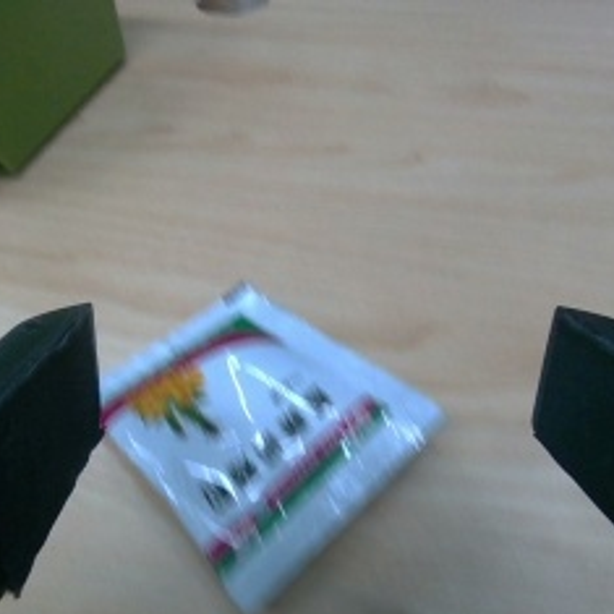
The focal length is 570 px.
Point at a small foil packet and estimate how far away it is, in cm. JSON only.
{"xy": [267, 427], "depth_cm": 15.1}
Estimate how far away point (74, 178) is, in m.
0.252
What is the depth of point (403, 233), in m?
0.215
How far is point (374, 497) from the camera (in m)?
0.147
